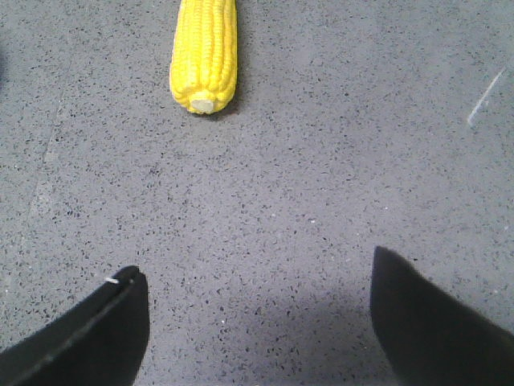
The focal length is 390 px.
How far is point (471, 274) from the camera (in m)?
0.261
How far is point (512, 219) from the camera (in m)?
0.280
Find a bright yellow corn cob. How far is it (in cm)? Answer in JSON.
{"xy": [204, 59], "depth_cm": 29.4}
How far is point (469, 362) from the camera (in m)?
0.069
